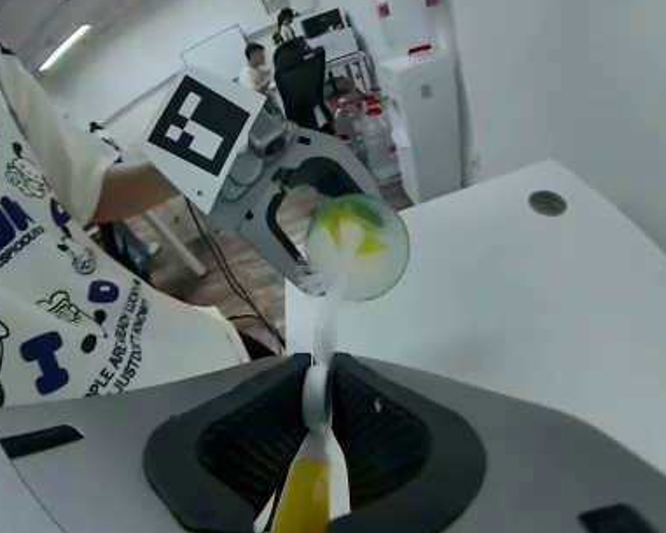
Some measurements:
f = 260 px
Q1. Which is farther from the spot the photo was taken from, the point at (163, 264) or the point at (151, 86)?
Options: the point at (163, 264) | the point at (151, 86)
A1. the point at (151, 86)

Q2. Which is farther from the spot the photo was taken from, the point at (179, 261) or the point at (441, 257)?
Options: the point at (179, 261) | the point at (441, 257)
A2. the point at (179, 261)

Q3. Which is farther from the spot the photo was taken from, the point at (539, 324) or the point at (161, 14)?
Options: the point at (539, 324) | the point at (161, 14)
A3. the point at (161, 14)

Q4. What's the depth to the point at (371, 16)?
Options: 5.71 m | 1.52 m | 2.95 m
A4. 1.52 m

Q5. How far is the point at (163, 264) from the point at (179, 261)?
Options: 0.40 m | 0.20 m
A5. 0.20 m

